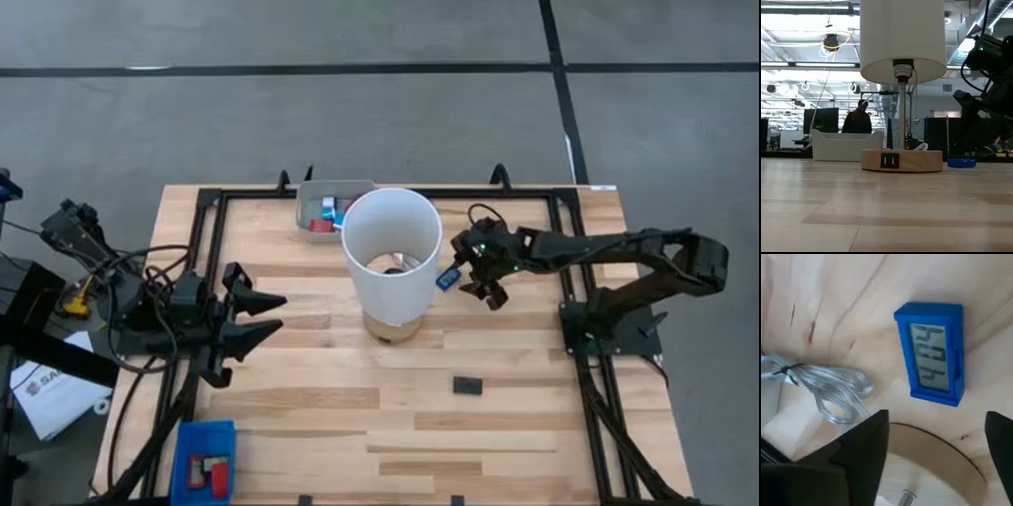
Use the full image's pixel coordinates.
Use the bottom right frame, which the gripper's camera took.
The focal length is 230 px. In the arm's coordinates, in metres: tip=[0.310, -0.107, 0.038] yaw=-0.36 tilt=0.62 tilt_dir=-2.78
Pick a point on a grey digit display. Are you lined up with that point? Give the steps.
Grey digit display: at (932, 353)
Where the gripper would land if lowered vertically: (964, 373)
Error right in the image ≈ -0.019 m
Error up in the image ≈ 0.012 m
Image right, in the arm's axes = (cos(yaw), sin(yaw)) = (cos(-0.36), sin(-0.36)) = (0.936, -0.352)
Image up, in the arm's axes = (-sin(yaw), cos(yaw)) = (0.352, 0.936)
Move = error right × image right + error up × image up = -0.019 × (0.936, -0.352) + 0.012 × (0.352, 0.936) = (-0.014, 0.018) m
Goal = tip + move = (0.310, -0.107) + (-0.014, 0.018) = (0.296, -0.089) m
Length of the move = √((-0.014)² + 0.018²) = 0.023 m
Lined up (within 0.02 m)? 0.023 ≥ 0.02, so no
